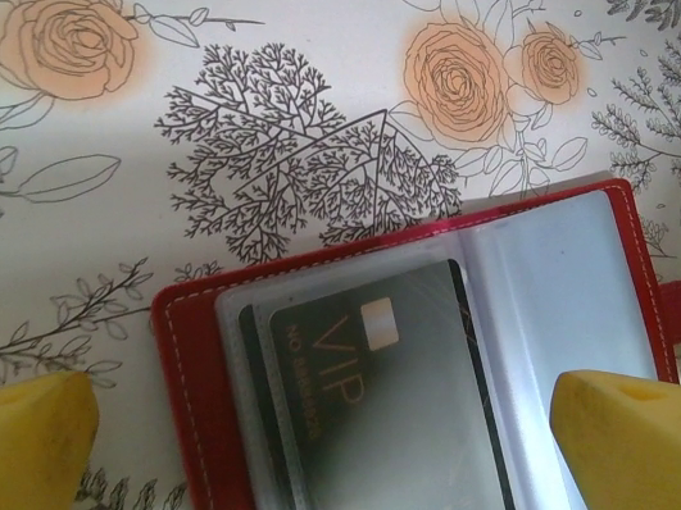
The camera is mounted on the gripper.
From the tips of the fingers, how far is it to the black rectangular VIP card seen at (393,426)?
[1] 0.032 m [2] 0.019 m [3] 0.085 m [4] 0.052 m
Answer:
[1] 0.032 m
From the tips of the fingers, how far is it to the red cover seen at (677,309)?
[1] 0.292 m [2] 0.138 m
Answer:
[2] 0.138 m
